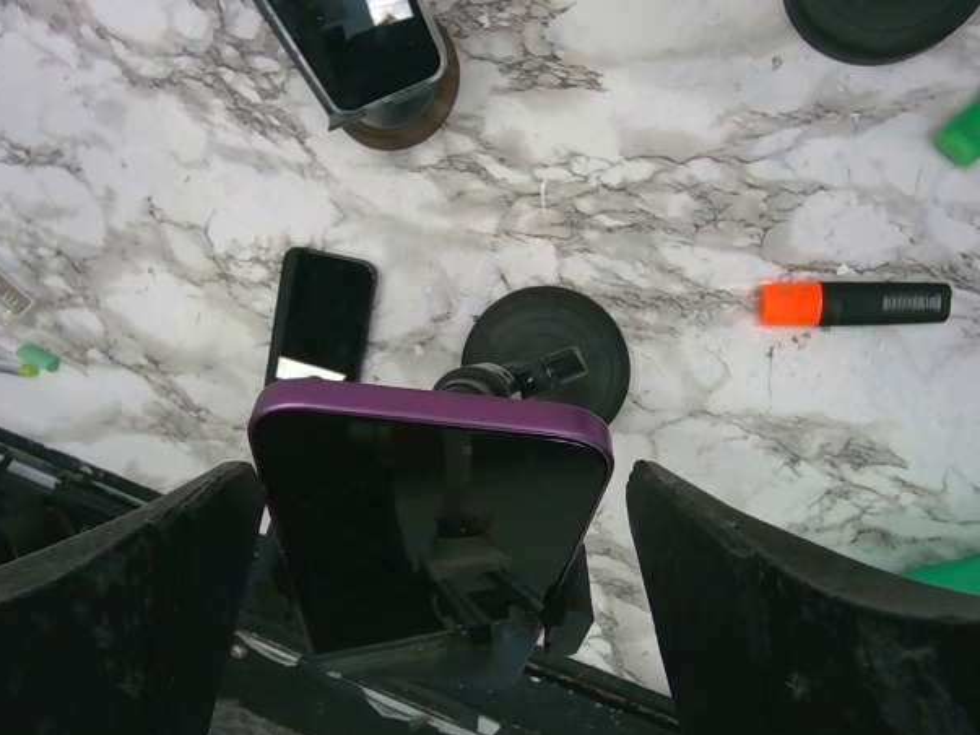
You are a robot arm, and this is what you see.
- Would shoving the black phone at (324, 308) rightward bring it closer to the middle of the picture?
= yes
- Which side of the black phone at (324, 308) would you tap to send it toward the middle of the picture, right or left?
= left
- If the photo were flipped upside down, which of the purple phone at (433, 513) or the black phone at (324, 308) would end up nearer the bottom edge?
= the black phone
